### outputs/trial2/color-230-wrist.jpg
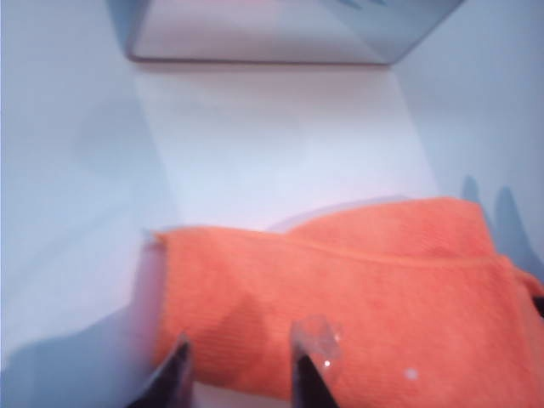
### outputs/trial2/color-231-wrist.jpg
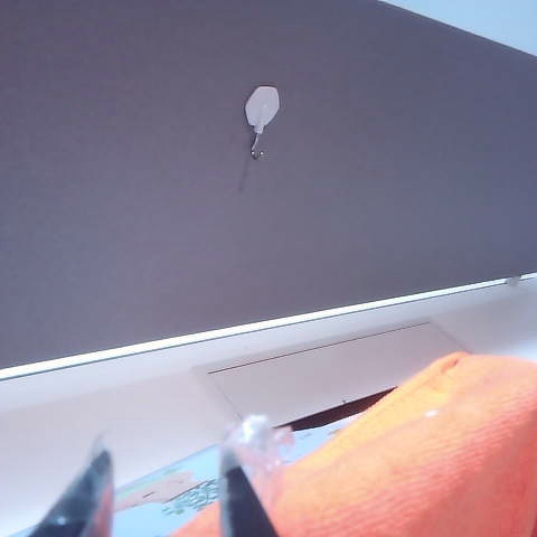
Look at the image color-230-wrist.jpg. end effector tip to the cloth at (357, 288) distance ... 8 cm
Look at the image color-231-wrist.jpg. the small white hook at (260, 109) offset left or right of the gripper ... Right 4 cm
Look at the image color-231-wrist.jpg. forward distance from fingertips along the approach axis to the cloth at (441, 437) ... 5 cm
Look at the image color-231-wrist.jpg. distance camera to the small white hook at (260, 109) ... 39 cm
